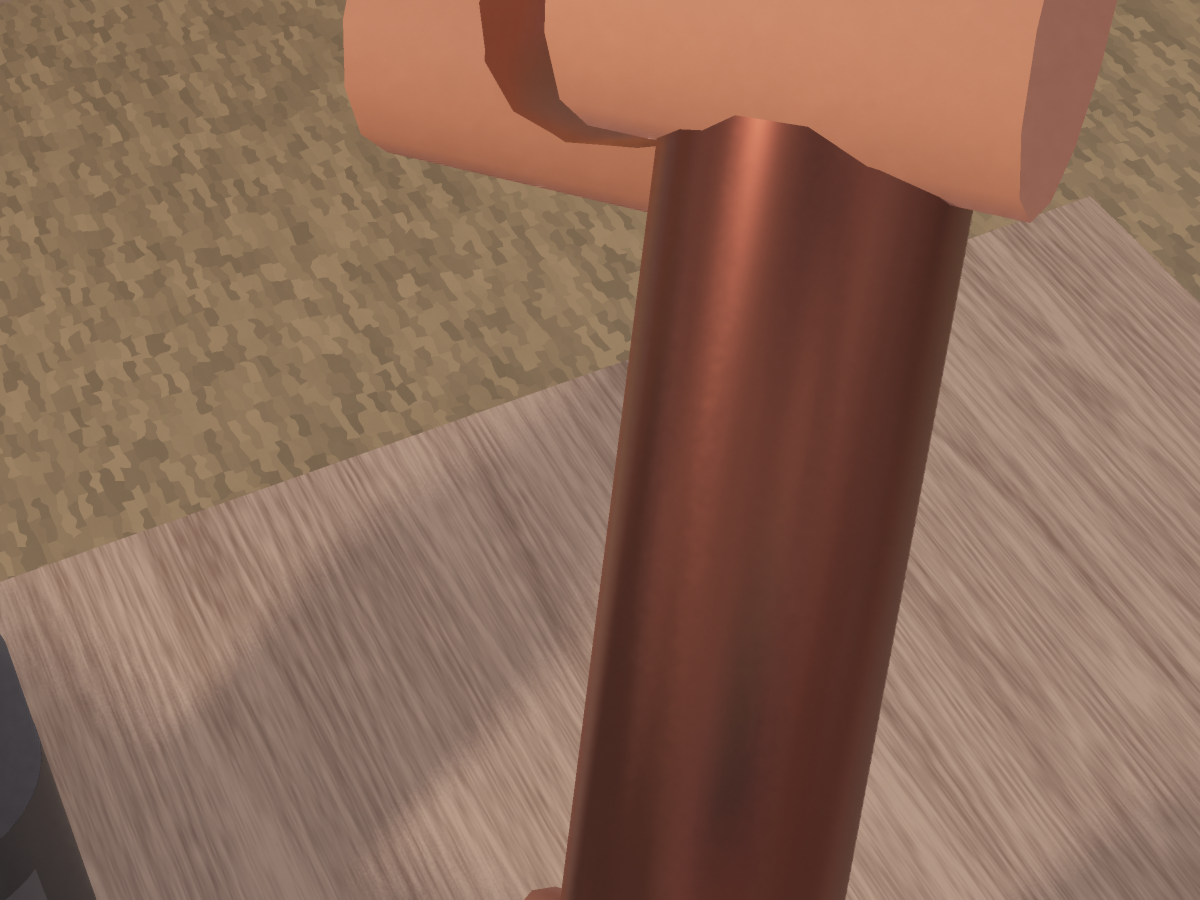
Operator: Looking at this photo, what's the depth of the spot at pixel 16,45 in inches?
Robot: 111.3
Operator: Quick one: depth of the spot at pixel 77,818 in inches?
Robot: 32.2
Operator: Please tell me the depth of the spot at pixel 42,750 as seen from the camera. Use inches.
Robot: 25.7
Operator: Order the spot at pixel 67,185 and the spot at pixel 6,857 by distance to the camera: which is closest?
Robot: spot at pixel 6,857
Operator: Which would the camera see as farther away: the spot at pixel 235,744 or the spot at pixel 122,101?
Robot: spot at pixel 122,101
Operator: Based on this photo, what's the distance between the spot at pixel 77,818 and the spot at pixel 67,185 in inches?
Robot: 74.9
